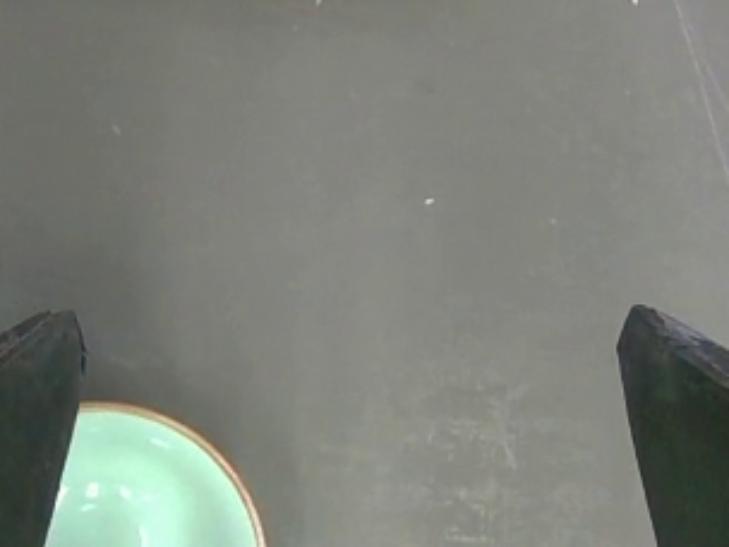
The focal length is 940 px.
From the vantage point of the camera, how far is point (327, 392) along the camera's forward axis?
1.359 ft

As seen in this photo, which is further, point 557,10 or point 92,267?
point 557,10

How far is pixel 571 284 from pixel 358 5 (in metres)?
0.167

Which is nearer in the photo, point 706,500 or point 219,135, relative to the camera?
point 706,500

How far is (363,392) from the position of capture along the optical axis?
1.373 ft

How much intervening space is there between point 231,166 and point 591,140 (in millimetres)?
180

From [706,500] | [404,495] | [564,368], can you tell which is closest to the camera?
[706,500]

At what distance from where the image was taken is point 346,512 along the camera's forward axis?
41.1 centimetres

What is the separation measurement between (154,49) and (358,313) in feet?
0.486

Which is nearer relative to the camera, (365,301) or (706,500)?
(706,500)

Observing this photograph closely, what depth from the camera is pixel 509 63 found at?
456 mm

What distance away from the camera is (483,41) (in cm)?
45.4

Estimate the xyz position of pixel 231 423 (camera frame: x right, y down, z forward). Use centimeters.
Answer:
(-5.7, 6.3, 40.1)

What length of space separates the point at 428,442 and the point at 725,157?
217 mm

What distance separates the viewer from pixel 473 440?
0.431 metres

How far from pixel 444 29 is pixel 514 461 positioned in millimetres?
206

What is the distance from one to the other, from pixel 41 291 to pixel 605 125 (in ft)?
0.915

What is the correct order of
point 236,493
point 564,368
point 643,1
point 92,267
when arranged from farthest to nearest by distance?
point 643,1, point 564,368, point 92,267, point 236,493

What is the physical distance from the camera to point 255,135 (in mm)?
417

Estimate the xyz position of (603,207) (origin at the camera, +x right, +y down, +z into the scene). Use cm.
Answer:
(11.7, -3.3, 46.2)

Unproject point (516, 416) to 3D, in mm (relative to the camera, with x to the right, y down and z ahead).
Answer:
(70, 65, 438)

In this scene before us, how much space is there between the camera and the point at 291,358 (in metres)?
0.411

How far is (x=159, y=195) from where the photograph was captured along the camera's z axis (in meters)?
0.402
